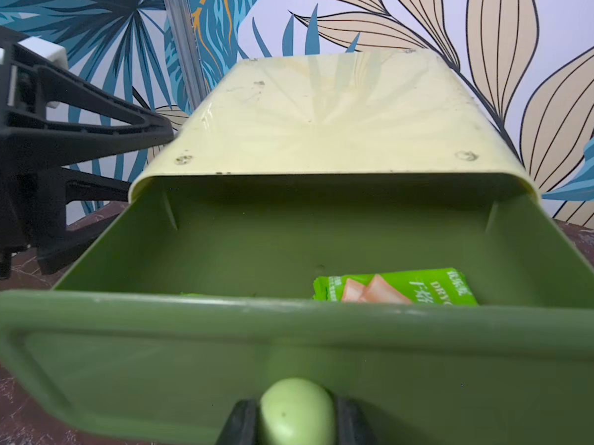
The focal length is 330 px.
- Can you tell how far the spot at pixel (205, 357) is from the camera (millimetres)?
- 89 mm
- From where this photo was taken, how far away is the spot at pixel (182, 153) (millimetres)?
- 179 mm
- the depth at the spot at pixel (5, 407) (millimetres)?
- 317 mm
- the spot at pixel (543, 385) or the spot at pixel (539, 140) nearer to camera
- the spot at pixel (543, 385)
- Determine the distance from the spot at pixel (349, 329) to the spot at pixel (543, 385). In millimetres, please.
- 48 mm
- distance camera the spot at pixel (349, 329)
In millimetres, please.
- 77 mm
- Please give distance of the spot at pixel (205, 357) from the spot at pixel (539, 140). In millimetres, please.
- 524 mm
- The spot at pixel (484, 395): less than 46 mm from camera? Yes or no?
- no
